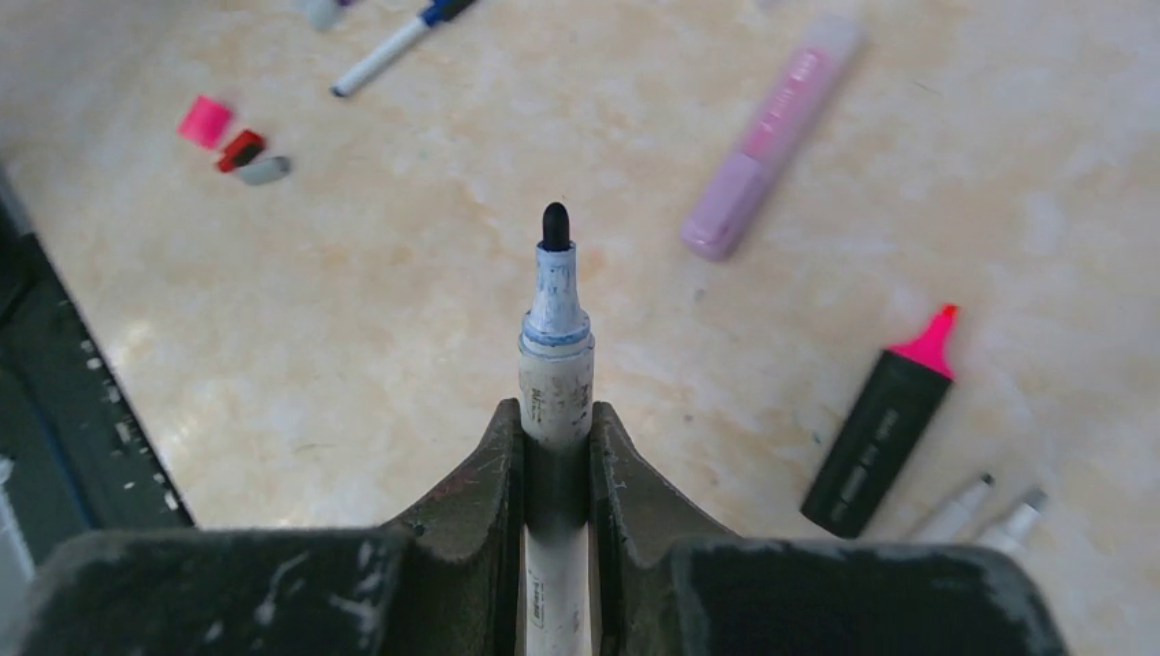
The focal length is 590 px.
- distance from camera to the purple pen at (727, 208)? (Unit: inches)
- 10.0 in
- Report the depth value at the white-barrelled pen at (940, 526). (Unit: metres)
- 0.222 m
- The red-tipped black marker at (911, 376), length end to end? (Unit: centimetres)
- 9.9 cm
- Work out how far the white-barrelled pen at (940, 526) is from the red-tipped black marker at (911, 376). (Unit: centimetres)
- 5.8 cm
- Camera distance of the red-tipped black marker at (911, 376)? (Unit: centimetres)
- 22.3 cm
